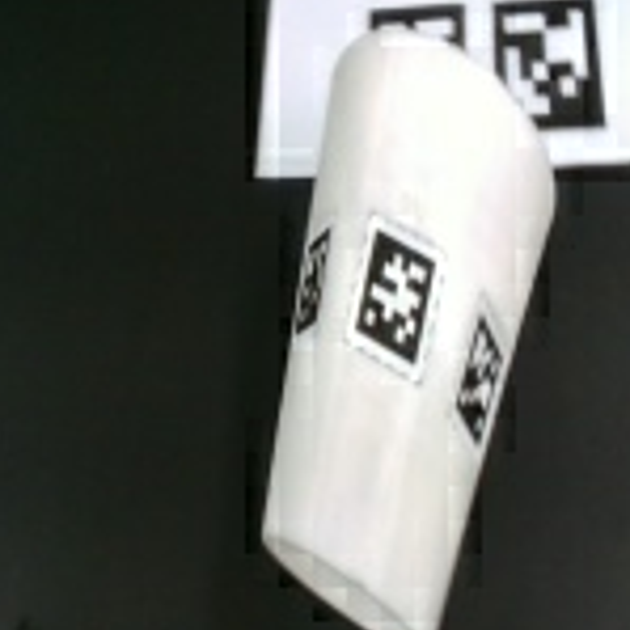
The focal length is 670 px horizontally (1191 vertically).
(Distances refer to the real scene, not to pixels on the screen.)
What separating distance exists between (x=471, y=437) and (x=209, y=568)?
0.113 meters

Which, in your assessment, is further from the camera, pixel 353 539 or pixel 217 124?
pixel 217 124

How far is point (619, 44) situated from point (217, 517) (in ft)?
0.734

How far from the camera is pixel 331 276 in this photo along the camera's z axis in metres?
0.221

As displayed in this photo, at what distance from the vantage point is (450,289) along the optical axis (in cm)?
21.1

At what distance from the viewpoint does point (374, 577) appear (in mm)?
202

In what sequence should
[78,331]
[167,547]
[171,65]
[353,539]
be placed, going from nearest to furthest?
[353,539]
[167,547]
[78,331]
[171,65]

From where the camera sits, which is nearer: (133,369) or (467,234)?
(467,234)

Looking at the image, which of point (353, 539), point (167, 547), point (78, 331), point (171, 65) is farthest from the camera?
point (171, 65)

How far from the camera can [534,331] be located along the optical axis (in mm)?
280

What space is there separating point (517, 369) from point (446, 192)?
8.3 cm

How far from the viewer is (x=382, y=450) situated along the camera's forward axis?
20.6 cm

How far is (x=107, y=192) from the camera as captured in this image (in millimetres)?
338

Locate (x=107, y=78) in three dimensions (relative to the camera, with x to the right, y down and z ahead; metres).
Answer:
(-0.111, -0.072, 0.362)

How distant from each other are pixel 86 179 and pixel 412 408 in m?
0.208

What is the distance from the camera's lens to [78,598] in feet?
0.903

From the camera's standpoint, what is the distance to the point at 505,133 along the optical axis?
0.217 m

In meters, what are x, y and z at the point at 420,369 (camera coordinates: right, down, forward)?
(0.033, 0.010, 0.208)

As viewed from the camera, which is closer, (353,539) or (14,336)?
(353,539)

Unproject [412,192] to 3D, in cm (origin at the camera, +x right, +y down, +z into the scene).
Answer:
(3.1, -2.2, 21.4)

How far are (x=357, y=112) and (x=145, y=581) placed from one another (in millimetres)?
138

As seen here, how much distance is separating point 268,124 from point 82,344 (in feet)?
0.352

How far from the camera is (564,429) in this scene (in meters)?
0.265
